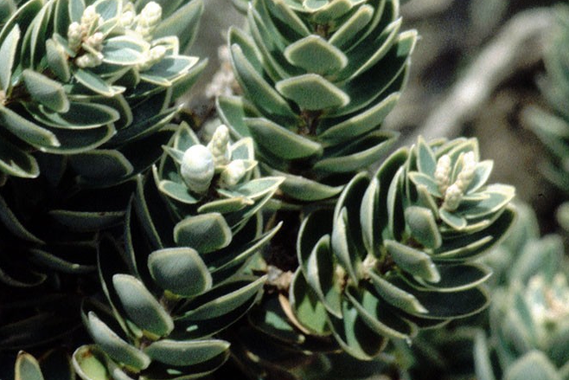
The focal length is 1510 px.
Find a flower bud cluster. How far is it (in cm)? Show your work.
Location: (212, 164)
Opposite edges: (181, 177), (232, 155)
Size in pixels = √((232 − 181)² + (177 − 155)²) = 56 px
Actual size ≈ 1.0 cm
Distance = focal length × actual size ÷ size in pixels = 1510 × 1.0 ÷ 56 = 27.0 cm
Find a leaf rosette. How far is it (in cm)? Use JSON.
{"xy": [52, 91], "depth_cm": 27.5}
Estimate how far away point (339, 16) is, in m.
0.31
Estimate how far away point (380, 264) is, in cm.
30.5
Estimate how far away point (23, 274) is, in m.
0.31
